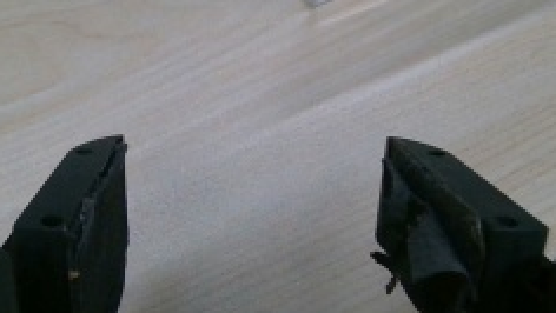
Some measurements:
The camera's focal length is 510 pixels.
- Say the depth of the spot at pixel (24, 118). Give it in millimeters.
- 153 millimeters.
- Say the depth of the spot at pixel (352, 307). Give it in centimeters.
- Estimated at 14 centimeters.
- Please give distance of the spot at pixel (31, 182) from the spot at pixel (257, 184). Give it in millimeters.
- Looks like 67 millimeters.
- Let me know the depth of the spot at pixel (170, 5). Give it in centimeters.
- It's roughly 18 centimeters from the lens.
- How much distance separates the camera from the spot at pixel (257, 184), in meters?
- Looks like 0.15 meters.
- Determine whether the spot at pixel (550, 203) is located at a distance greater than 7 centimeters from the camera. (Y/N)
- Y.
